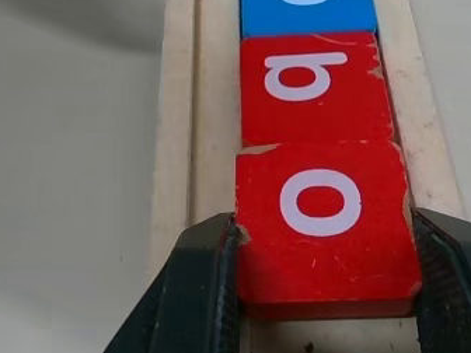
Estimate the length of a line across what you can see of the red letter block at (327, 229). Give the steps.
Actual size: about 2.7 cm
Opposite edges: (244, 232), (411, 228)
Apparent size = sqrt((411 - 244)^2 + (232 - 228)^2) = 167 px
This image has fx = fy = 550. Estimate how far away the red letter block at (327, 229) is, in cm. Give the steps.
Depth = focal length * actual size / apparent size = 550 * 2.7 / 167 = 8.9 cm
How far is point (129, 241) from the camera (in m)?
0.111
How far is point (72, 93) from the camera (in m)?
0.131
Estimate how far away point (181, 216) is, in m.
0.111
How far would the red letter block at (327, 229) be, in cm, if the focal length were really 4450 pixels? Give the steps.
Depth = focal length * actual size / apparent size = 4450 * 2.7 / 167 = 71.9 cm
